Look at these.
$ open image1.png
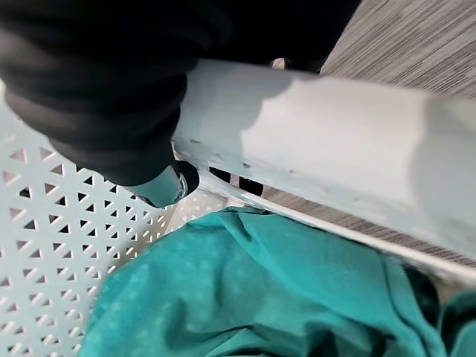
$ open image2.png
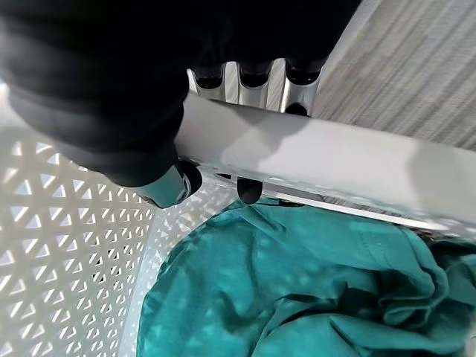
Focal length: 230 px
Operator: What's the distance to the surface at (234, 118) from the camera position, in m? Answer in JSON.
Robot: {"value_m": 0.091}
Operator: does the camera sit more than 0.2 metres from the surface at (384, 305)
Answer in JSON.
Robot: {"value": false}
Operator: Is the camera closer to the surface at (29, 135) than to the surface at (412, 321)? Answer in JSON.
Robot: {"value": true}
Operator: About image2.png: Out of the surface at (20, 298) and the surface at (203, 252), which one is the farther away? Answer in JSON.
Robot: {"value": "surface at (203, 252)"}
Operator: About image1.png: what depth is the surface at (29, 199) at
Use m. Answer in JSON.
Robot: {"value_m": 0.120}
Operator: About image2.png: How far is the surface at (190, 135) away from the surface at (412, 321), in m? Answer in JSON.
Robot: {"value_m": 0.164}
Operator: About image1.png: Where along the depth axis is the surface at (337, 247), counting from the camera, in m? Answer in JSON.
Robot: {"value_m": 0.123}
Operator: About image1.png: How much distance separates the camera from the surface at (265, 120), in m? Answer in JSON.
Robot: {"value_m": 0.065}
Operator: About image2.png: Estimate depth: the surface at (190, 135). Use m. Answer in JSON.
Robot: {"value_m": 0.094}
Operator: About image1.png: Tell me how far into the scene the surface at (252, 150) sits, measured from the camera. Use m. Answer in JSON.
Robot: {"value_m": 0.070}
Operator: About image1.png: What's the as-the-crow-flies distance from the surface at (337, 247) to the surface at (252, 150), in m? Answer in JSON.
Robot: {"value_m": 0.084}
